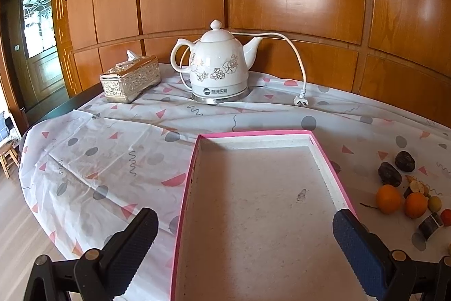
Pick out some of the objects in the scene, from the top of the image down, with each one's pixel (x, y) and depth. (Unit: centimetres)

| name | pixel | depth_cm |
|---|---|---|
| white ceramic electric kettle | [218, 67] | 44.5 |
| ornate tissue box | [123, 82] | 49.3 |
| dark purple fruit | [404, 161] | 30.2 |
| dark purple fruit | [388, 174] | 26.7 |
| orange fruit | [388, 198] | 22.5 |
| orange fruit | [416, 203] | 21.4 |

